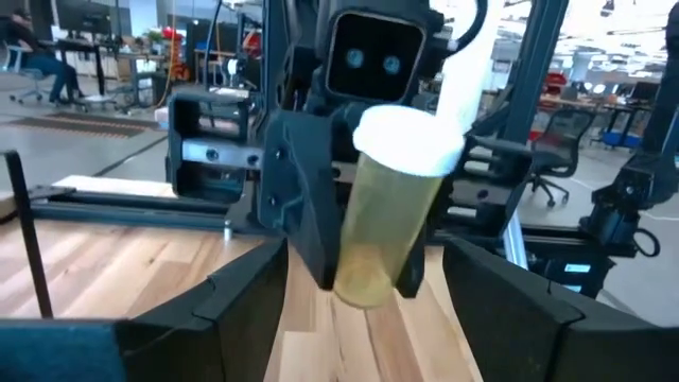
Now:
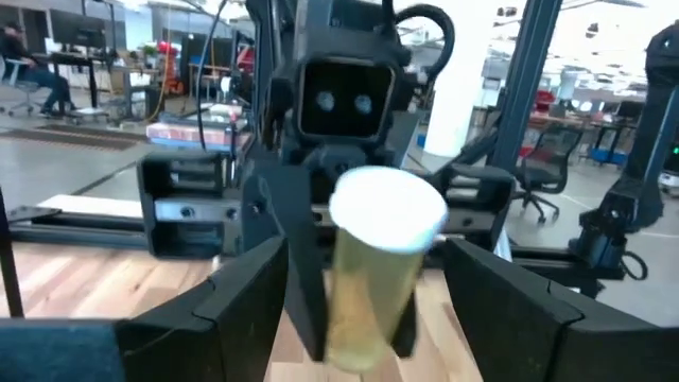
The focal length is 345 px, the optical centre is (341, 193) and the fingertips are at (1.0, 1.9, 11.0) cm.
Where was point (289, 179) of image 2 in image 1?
[313, 128]
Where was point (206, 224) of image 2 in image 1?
[228, 170]
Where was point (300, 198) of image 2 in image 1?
[322, 146]
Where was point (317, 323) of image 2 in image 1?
[330, 257]
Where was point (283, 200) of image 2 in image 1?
[306, 145]
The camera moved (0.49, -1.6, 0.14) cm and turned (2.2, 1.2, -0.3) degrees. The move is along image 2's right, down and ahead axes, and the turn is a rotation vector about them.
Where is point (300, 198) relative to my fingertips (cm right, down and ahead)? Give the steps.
In image 1: (322, 146)
Lens distortion: small
Corrected for the turn = (322, 146) rotated by (-2.2, -1.2, 0.3) degrees = (315, 159)
Parallax in y = 159 - 198 = -39 px
Pixels from centre = 159 - 193 = -34 px
Depth = (focal length * move down - pixels from centre * move ahead) / parallax = (345 * (-1.6) - (-34) * 0.14) / (-39) = (-552 - (-4.76)) / (-39) = -547.24 / (-39) = 14.0 cm
Right of the camera = (x - centre x) * depth / focal length = (300 - 341) * 14.0 / 345 = -1.7 cm
Down from the camera = (y - centre y) * depth / focal length = (198 - 193) * 14.0 / 345 = 0.2 cm
From the fingertips = (right, down, depth) - fingertips = (-1.7, 0.2, 14.0) - (1.0, 1.9, 11.0) = (-2.7, -1.7, 3.0) cm
Between the fingers? no
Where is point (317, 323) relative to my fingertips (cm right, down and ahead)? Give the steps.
In image 1: (330, 257)
Lens distortion: small
Corrected for the turn = (330, 257) rotated by (-2.2, -1.2, 0.3) degrees = (322, 271)
Parallax in y = 271 - 323 = -52 px
Pixels from centre = 271 - 193 = 78 px
Depth = (focal length * move down - pixels from centre * move ahead) / parallax = (345 * (-1.6) - 78 * 0.14) / (-52) = (-552 - 10.92) / (-52) = -562.92 / (-52) = 10.8 cm
Right of the camera = (x - centre x) * depth / focal length = (317 - 341) * 10.8 / 345 = -0.8 cm
Down from the camera = (y - centre y) * depth / focal length = (323 - 193) * 10.8 / 345 = 4.1 cm
From the fingertips = (right, down, depth) - fingertips = (-0.8, 4.1, 10.8) - (1.0, 1.9, 11.0) = (-1.8, 2.2, -0.2) cm
Between the fingers? no
